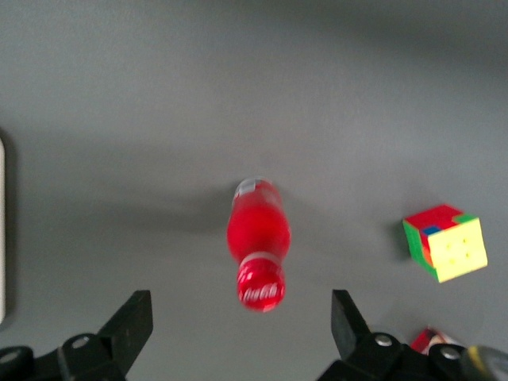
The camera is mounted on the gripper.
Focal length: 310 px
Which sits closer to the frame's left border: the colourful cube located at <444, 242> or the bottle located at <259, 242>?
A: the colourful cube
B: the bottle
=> B
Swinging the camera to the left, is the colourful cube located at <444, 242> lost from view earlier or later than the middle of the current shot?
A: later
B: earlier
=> B
